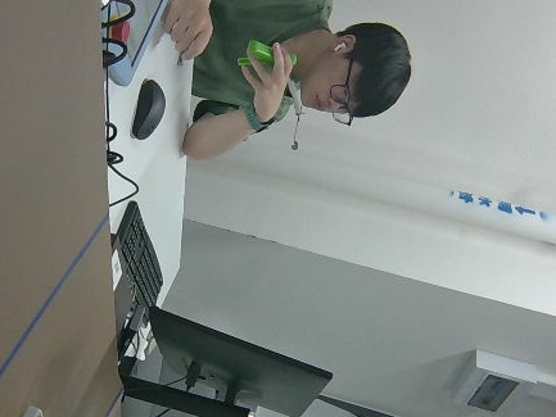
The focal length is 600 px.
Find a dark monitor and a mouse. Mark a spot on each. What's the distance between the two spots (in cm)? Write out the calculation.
Dark monitor: pixel (254, 374), depth ≈ 107.7 cm
Mouse: pixel (149, 113), depth ≈ 107.2 cm
Difference in the image plane ≈ 50.6 cm
Depth difference = 107.7 - 107.2 = 0.5 cm
Total distance = √(difference in the image plane² + depth difference²) = √(50.6² + 0.5²) = 50.6 cm
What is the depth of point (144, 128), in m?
1.087
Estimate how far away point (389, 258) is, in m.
2.358
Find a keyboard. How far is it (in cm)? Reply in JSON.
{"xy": [140, 264], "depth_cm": 129.8}
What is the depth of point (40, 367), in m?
0.684
